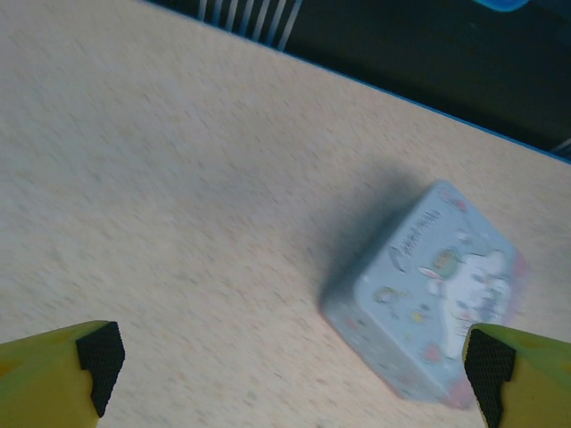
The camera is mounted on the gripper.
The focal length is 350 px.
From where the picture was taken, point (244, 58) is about 44 cm away.
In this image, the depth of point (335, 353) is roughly 32 cm.
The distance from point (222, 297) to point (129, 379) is 9 cm.
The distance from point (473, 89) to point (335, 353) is 43 cm.
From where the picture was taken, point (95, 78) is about 35 cm away.
